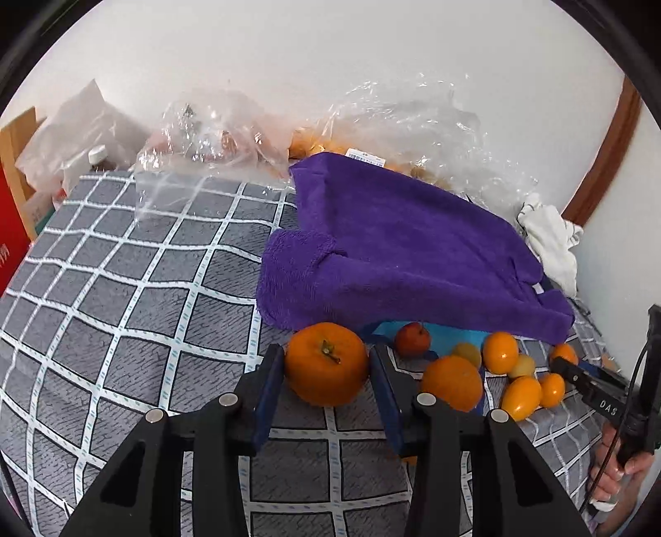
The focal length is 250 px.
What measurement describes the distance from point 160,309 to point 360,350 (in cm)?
11.8

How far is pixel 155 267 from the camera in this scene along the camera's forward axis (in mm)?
149

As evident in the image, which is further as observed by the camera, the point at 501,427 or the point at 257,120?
the point at 257,120

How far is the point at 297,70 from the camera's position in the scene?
29.4 centimetres

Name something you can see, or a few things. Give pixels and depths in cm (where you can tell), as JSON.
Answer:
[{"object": "barcode label", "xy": [363, 157]}, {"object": "bench", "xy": [124, 289], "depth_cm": 13.0}, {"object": "stem", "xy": [327, 350], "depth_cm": 10.4}]

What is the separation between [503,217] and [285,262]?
49.9 cm

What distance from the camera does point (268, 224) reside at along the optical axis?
0.677 feet

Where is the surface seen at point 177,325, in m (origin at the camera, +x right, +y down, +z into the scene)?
(-0.086, 0.022, 0.127)

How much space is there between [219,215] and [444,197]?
294 mm

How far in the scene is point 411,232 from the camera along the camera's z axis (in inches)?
10.58

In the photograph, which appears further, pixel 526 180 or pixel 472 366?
pixel 526 180

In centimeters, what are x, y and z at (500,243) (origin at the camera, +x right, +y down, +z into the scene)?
(27.2, -6.9, 32.8)

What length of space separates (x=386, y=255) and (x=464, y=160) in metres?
0.319

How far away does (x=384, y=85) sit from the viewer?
12.16 inches

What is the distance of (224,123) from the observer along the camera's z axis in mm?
234

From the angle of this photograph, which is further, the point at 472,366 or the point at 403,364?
the point at 403,364

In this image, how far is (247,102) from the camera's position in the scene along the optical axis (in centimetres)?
26.3

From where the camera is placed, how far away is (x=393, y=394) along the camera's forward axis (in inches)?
3.12
